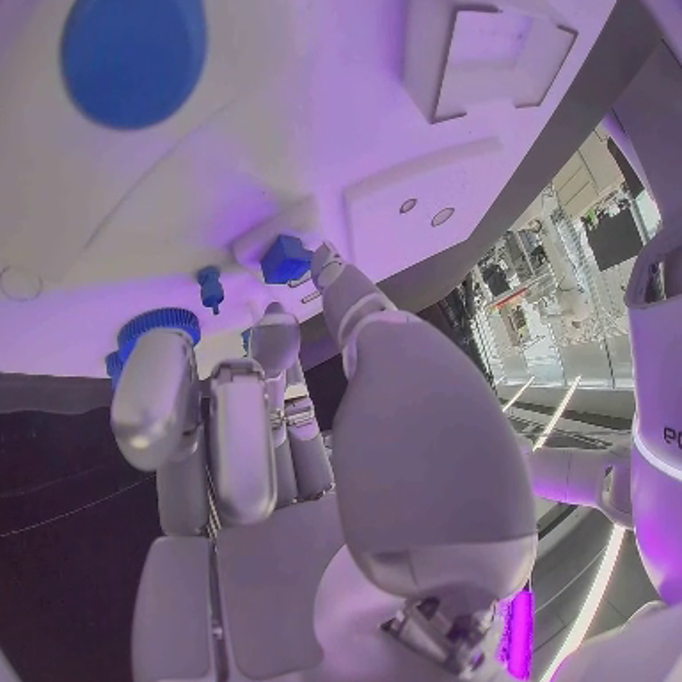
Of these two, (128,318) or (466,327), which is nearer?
(128,318)

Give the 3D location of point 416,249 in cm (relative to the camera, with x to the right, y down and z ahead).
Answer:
(7.4, -7.3, 22.4)

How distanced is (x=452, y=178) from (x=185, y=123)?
0.473 ft

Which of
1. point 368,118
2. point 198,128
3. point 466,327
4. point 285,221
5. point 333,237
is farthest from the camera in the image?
point 466,327

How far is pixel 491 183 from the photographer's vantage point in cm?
15.8

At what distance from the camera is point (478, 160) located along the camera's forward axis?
0.399 ft

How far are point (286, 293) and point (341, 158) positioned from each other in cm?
10.2

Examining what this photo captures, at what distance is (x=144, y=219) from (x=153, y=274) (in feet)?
0.118

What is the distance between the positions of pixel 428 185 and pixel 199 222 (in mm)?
128

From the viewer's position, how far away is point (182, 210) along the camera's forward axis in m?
0.083

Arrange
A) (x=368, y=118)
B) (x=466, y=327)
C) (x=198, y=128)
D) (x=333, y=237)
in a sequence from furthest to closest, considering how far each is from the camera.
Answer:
(x=466, y=327) → (x=333, y=237) → (x=368, y=118) → (x=198, y=128)

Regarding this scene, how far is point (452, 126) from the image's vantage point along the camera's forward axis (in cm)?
10.0

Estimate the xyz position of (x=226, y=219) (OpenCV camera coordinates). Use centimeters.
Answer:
(-5.4, -4.7, 10.1)

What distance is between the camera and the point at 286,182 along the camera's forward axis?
100 millimetres

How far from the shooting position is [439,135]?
0.105m

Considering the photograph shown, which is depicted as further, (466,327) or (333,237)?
(466,327)

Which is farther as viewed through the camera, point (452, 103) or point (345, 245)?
point (345, 245)

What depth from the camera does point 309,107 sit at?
0.072 m

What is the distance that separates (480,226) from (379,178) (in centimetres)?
19.7

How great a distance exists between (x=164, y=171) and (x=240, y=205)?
1.50 inches

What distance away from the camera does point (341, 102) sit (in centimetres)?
7.5

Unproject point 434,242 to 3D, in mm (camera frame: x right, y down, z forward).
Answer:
(94, -81, 226)

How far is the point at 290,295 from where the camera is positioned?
7.43 inches
